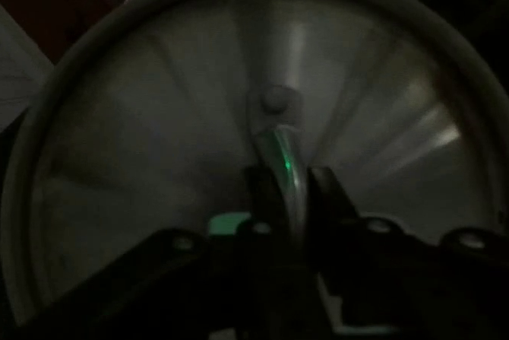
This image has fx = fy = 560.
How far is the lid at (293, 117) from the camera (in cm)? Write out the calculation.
Actual size ≈ 16.8 cm
Endpoints: (11, 159), (502, 87)
Apparent size = √((502 - 11)² + (159 - 87)²) = 496 px
Distance = focal length · actual size / apparent size = 560 · 16.8 / 496 = 19.0 cm
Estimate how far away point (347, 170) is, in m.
0.18
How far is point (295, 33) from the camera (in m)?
0.19
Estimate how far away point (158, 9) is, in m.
0.20
